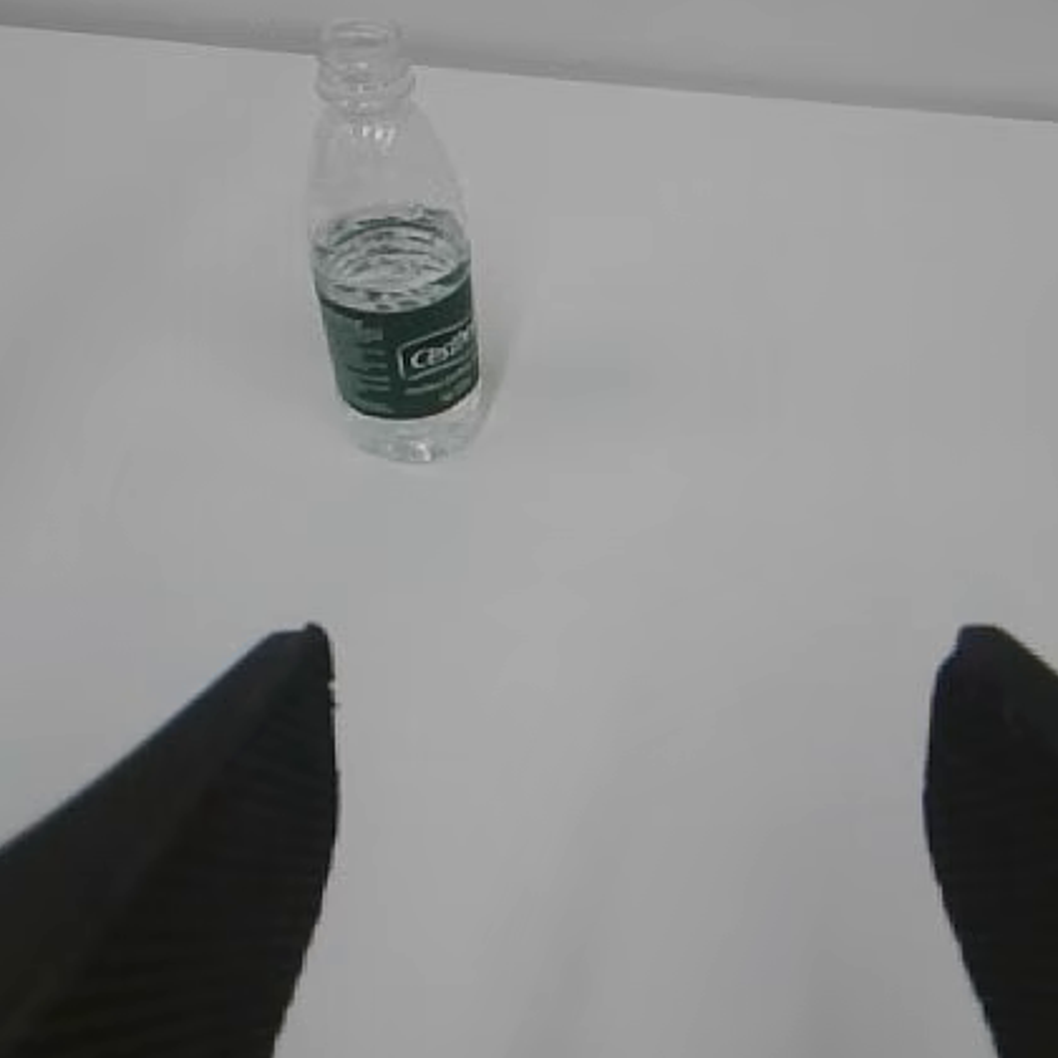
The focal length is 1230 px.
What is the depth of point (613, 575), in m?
0.472
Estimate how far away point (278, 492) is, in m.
0.502
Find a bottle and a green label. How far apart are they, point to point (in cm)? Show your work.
Bottle: pixel (391, 260), depth ≈ 45.0 cm
Green label: pixel (409, 361), depth ≈ 47.2 cm
Gap in the image plane ≈ 3.6 cm
Depth gap = 47.2 - 45.0 = 2.2 cm
Straight-line distance = √(gap in the image plane² + depth gap²) = √(3.6² + 2.2²) = 4.2 cm
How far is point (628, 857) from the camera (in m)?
0.391
